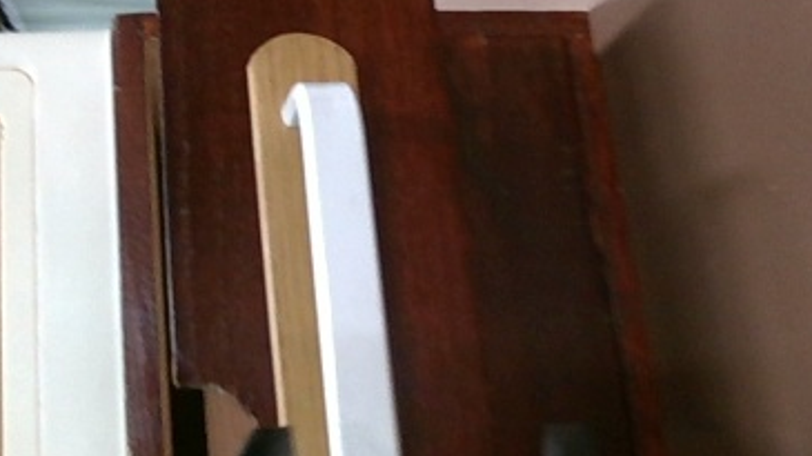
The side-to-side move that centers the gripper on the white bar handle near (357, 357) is 1.0 cm left.
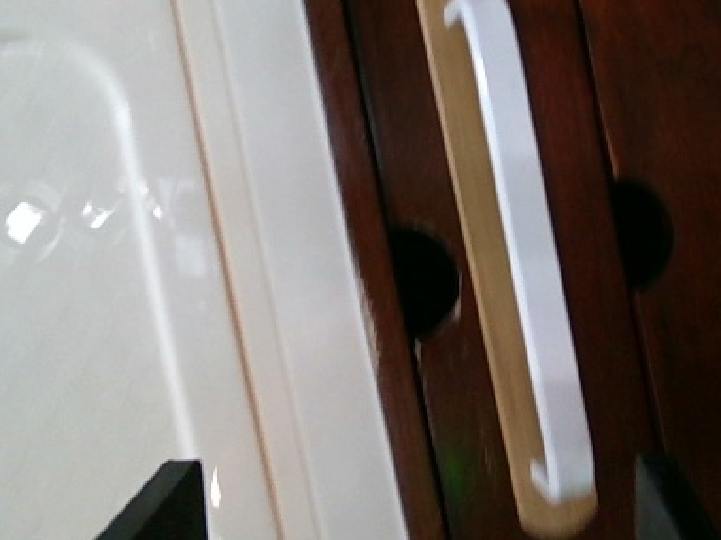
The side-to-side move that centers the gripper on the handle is 2.8 cm right.
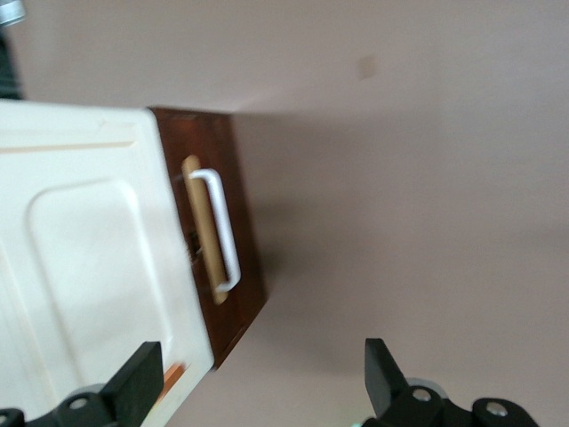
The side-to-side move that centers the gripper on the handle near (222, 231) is 7.3 cm left.
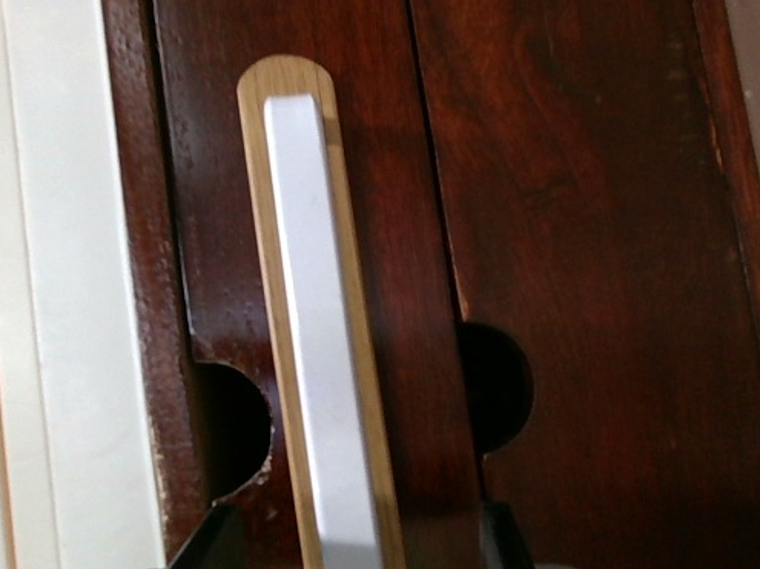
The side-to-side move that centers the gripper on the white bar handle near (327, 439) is 0.5 cm left.
